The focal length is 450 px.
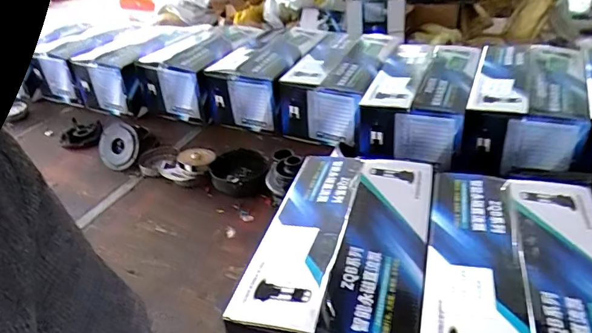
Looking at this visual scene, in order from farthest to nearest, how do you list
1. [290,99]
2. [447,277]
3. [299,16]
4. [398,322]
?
[299,16], [290,99], [447,277], [398,322]

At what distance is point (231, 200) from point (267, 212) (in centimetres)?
9.5

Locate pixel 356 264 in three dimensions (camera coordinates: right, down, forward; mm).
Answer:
(81, 131, 604)

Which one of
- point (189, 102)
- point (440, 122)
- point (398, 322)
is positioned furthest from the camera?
point (189, 102)

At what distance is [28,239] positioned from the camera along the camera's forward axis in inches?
9.19

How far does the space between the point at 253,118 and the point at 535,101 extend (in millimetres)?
717

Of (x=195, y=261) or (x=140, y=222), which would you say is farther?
(x=140, y=222)

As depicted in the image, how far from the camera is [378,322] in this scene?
0.531 meters

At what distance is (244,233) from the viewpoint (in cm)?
94.3

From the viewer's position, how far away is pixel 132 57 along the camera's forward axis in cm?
131.3

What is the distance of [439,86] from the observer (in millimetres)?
1143

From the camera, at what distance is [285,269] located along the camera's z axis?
1.990ft

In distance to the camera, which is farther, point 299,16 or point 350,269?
point 299,16

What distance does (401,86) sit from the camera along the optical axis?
1161 millimetres

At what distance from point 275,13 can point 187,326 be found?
86.07 inches

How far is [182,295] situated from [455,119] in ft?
2.198

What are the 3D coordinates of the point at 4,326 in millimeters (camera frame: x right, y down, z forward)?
(-142, 78, 220)

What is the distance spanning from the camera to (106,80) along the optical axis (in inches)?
52.48

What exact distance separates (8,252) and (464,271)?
20.65 inches

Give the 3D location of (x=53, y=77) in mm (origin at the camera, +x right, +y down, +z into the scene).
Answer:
(-781, -286, 1452)

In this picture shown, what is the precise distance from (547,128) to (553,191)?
269 mm

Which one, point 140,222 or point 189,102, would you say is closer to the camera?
point 140,222

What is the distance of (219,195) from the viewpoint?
1054 mm
